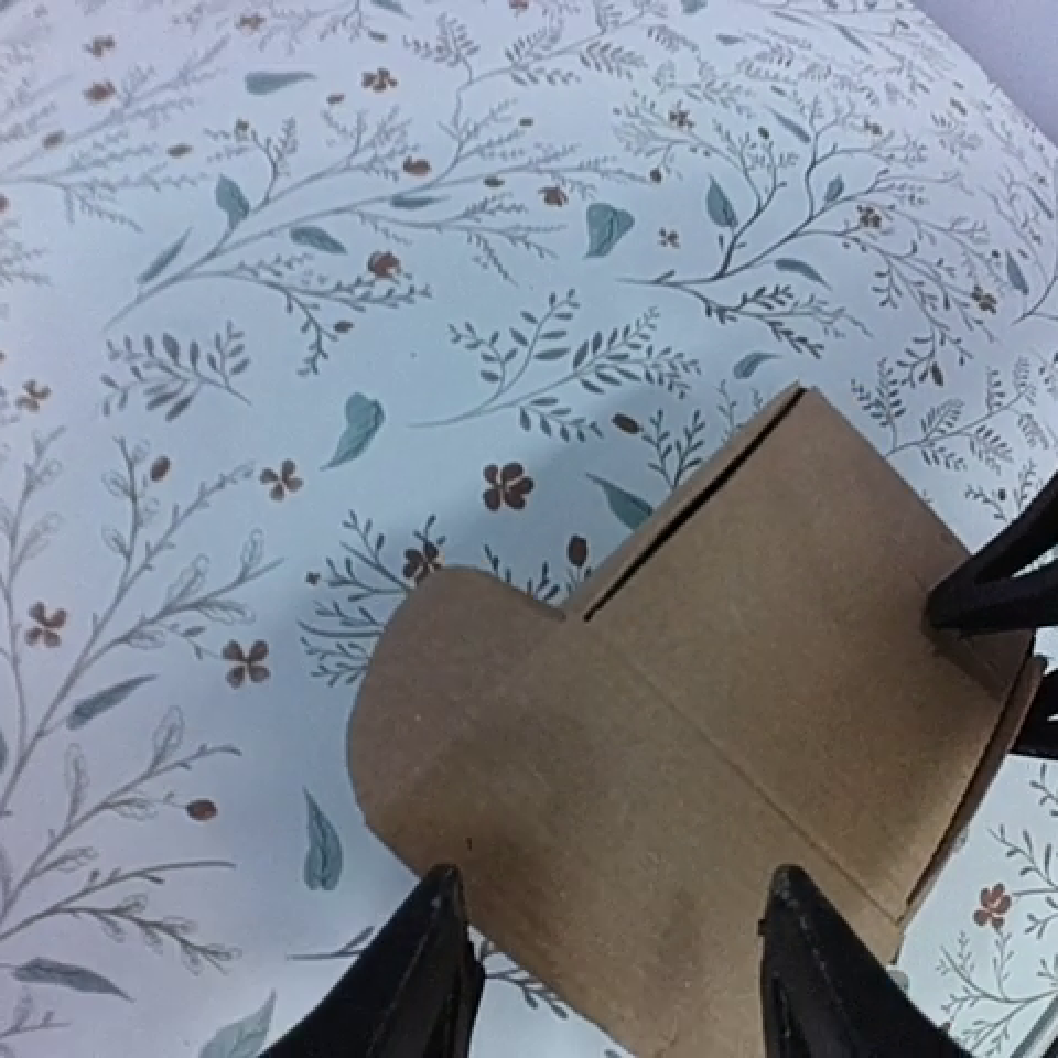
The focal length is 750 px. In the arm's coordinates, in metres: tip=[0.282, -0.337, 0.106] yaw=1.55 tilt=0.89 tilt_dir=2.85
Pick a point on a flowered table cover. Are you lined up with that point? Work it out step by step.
Flowered table cover: pixel (316, 303)
Spot straight below the gripper: (552, 885)
Offset right in the picture ≈ -0.072 m
Offset up in the picture ≈ 0.169 m
Picture right, in the arm's axes = (cos(yaw), sin(yaw)) = (cos(1.55), sin(1.55)) = (0.021, 1.000)
Picture up, in the arm's axes = (-sin(yaw), cos(yaw)) = (-1.000, 0.021)
Move = offset right * picture right + offset up * picture up = -0.072 * (0.021, 1.000) + 0.169 * (-1.000, 0.021) = (-0.171, -0.068) m
New position = tip + move = (0.282, -0.337) + (-0.171, -0.068) = (0.111, -0.405) m
Length of the move = sqrt((-0.171)^2 + (-0.068)^2) = 0.184 m
Lined up (within 0.02 m)? 0.184 >= 0.02, so no
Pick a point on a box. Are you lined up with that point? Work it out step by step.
Box: pixel (737, 706)
Spot straight below the gripper: (552, 885)
Offset right in the picture ≈ 0.040 m
Offset up in the picture ≈ 0.037 m
Picture right, in the arm's axes = (cos(yaw), sin(yaw)) = (cos(1.55), sin(1.55)) = (0.021, 1.000)
Picture up, in the arm's axes = (-sin(yaw), cos(yaw)) = (-1.000, 0.021)
Move = offset right * picture right + offset up * picture up = 0.040 * (0.021, 1.000) + 0.037 * (-1.000, 0.021) = (-0.036, 0.041) m
New position = tip + move = (0.282, -0.337) + (-0.036, 0.041) = (0.246, -0.296) m
Length of the move = sqrt((-0.036)^2 + 0.041^2) = 0.055 m
Lined up (within 0.02 m)? 0.055 >= 0.02, so no
